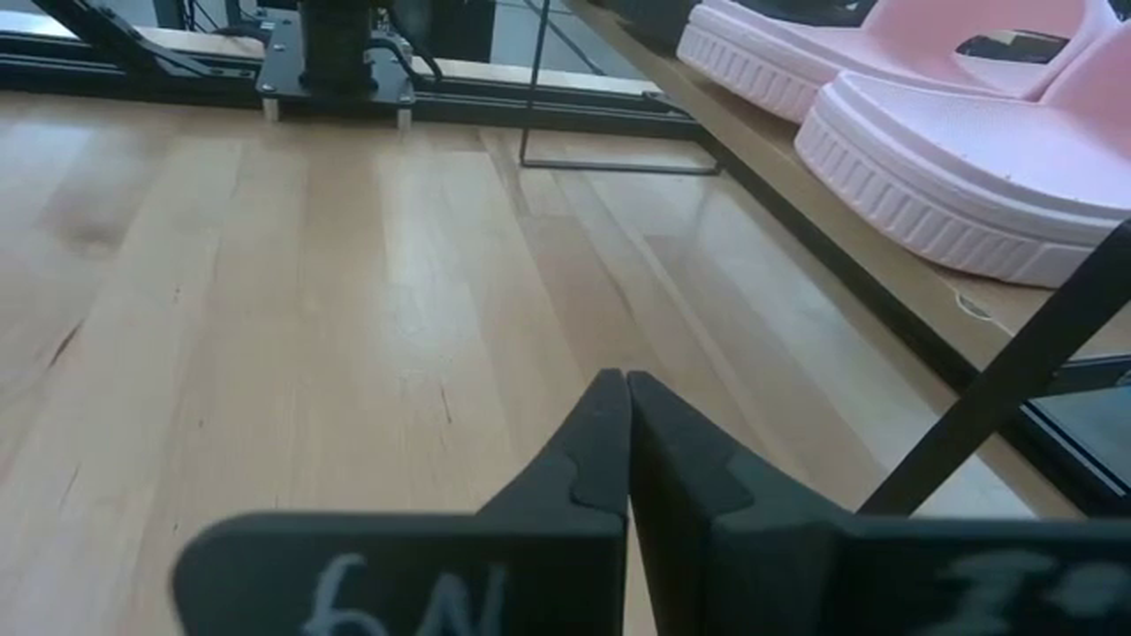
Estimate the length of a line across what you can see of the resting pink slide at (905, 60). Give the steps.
True size ≈ 14.6 cm
Endpoints: (684, 60), (1070, 60)
Apparent size = 1070 - 684 = 386 px
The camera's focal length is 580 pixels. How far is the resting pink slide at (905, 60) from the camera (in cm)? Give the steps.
Distance = focal length * true size / apparent size = 580 * 14.6 / 386 = 21.9 cm
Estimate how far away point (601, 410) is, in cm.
8.7
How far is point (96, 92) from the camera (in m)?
0.440
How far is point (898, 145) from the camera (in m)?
0.152
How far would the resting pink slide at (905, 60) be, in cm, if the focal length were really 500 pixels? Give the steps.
Distance = focal length * true size / apparent size = 500 * 14.6 / 386 = 18.9 cm
